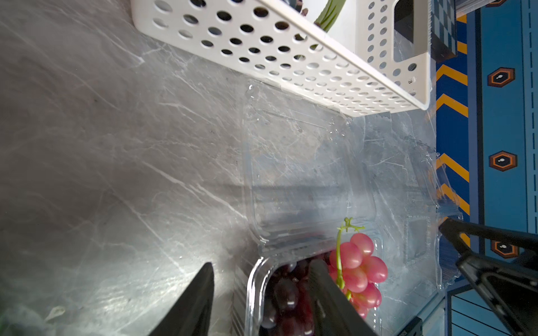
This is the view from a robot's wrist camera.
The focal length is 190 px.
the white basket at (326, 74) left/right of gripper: right
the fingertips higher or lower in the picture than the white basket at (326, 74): lower
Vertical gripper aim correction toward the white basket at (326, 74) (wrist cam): up
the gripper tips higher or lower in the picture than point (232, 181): lower
